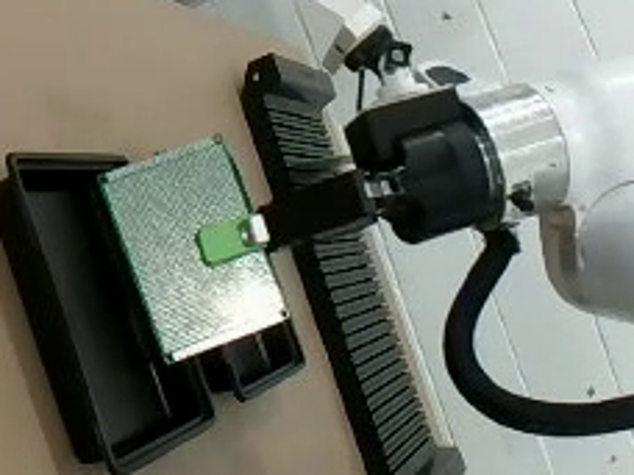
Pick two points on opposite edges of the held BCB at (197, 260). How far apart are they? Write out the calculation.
True size: about 11.8 cm
Opposite edges: (160, 152), (225, 342)
Apparent size = sqrt((225 - 160)^2 + (342 - 152)^2) = 201 px
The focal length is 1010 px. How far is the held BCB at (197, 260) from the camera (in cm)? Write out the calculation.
Distance = focal length * true size / apparent size = 1010 * 11.8 / 201 = 59.3 cm
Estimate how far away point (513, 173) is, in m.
0.60
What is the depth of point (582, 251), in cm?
61.6
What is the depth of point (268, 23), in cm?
224.3
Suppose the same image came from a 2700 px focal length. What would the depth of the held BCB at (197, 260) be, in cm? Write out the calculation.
Distance = focal length * true size / apparent size = 2700 * 11.8 / 201 = 158.5 cm
